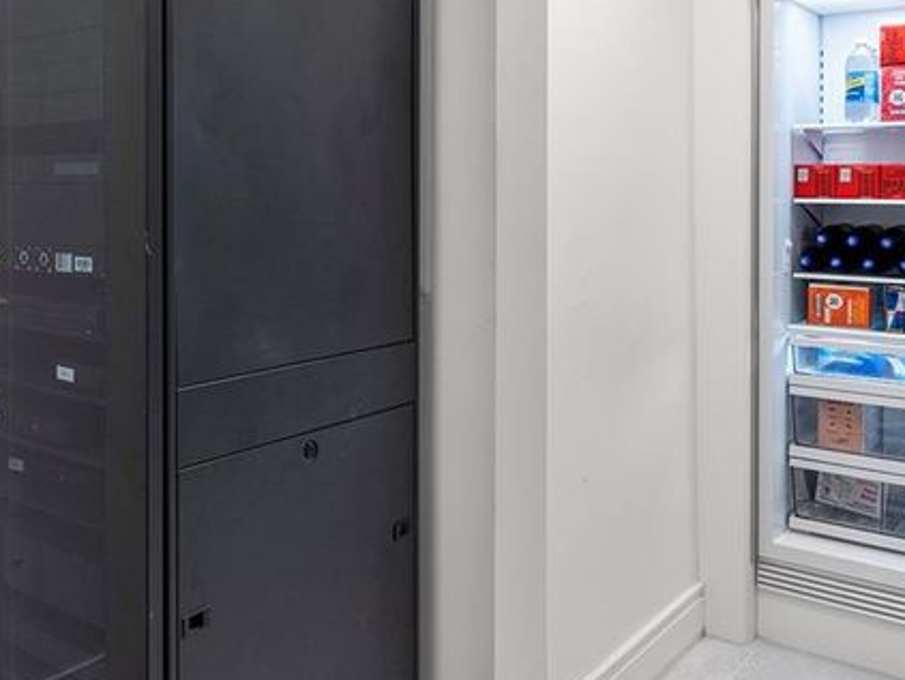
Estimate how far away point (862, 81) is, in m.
3.20
